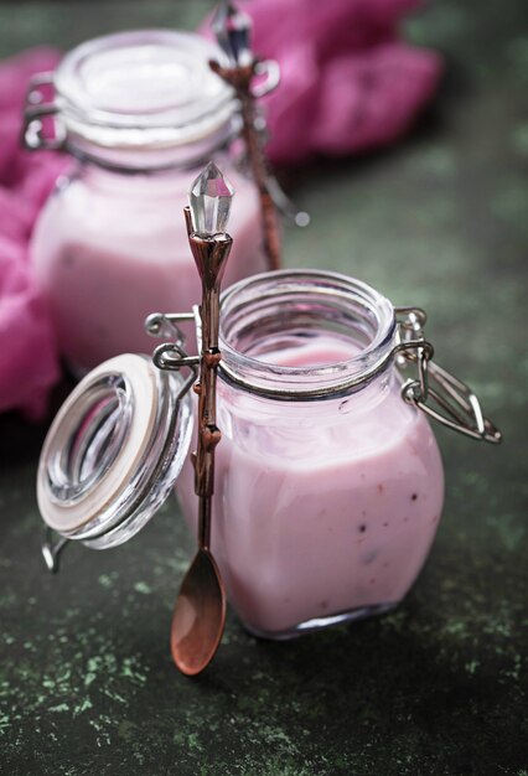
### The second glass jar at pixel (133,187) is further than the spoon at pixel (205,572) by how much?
3.6 inches

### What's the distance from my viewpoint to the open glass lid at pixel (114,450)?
20.1 inches

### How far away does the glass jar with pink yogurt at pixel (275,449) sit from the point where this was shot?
19.7 inches

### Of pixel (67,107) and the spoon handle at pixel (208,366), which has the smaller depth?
the spoon handle at pixel (208,366)

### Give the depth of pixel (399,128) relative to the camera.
31.4 inches

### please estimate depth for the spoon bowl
20.7 inches

